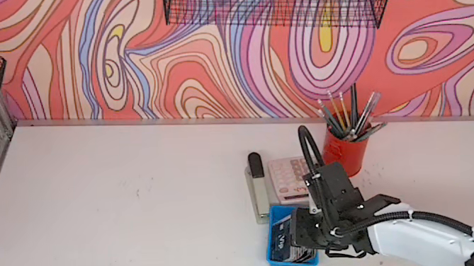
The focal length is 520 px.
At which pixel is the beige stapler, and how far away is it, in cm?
(256, 163), 109.3 cm
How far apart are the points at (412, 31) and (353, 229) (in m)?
0.586
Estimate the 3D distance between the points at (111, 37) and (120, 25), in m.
0.033
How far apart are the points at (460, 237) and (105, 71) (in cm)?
86.4
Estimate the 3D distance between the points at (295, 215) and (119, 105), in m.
0.579
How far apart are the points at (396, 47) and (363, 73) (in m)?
0.091
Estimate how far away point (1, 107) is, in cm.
121.2
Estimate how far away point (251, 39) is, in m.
1.123
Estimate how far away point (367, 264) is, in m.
1.001
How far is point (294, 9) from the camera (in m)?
1.073
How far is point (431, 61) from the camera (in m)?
1.169
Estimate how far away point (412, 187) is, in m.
1.125
